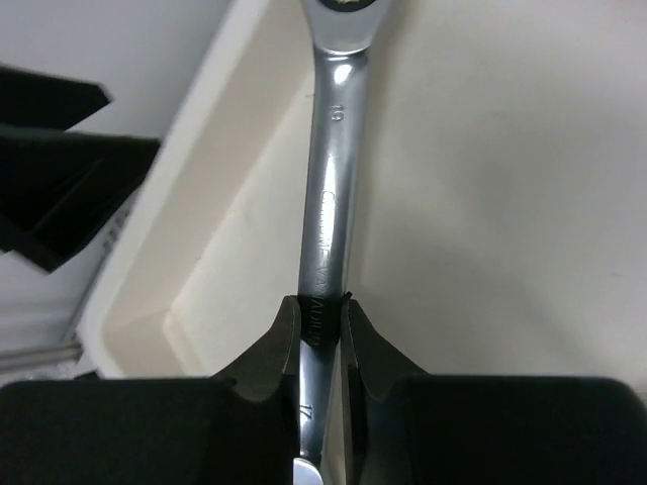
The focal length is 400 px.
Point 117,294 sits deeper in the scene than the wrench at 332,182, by 7.4 cm.
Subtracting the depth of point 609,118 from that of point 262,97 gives 5.8 cm.
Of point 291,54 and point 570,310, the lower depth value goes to point 570,310.
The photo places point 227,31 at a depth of 14.8 cm.
